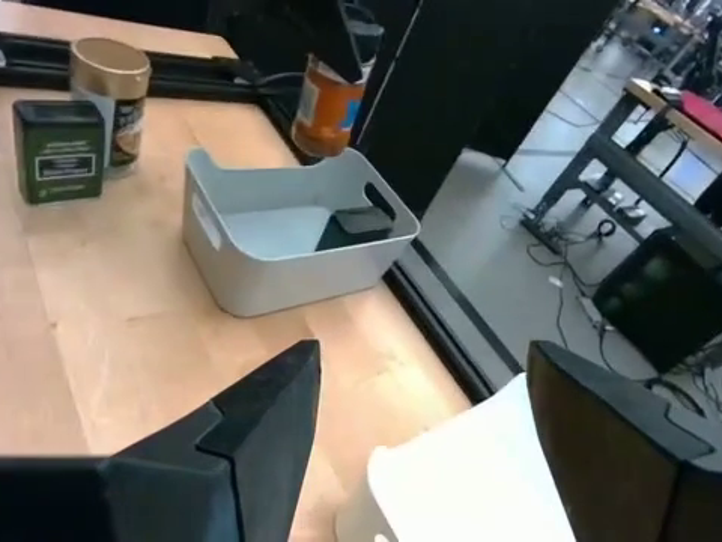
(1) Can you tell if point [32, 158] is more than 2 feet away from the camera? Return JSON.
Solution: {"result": false}
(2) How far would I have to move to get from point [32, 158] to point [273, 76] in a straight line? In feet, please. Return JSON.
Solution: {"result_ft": 1.2}
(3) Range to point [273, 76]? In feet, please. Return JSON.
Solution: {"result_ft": 2.2}
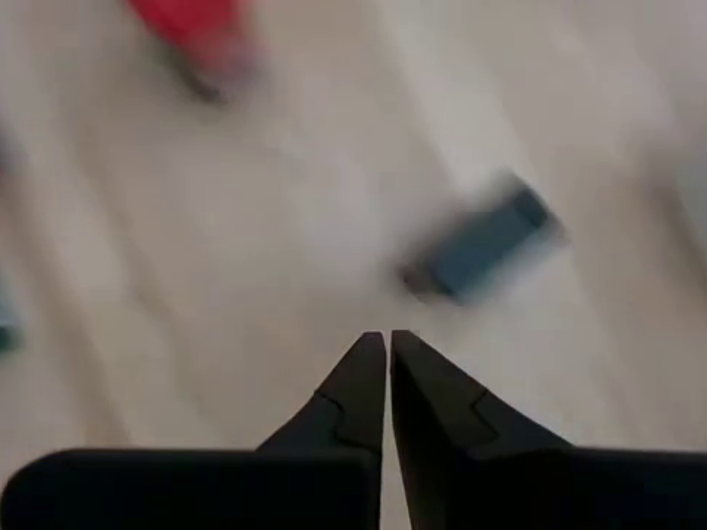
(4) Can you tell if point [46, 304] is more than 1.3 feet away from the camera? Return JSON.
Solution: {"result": false}
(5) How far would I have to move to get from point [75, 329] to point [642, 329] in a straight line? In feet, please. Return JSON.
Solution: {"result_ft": 1.1}
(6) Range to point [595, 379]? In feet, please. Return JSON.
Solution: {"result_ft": 0.9}
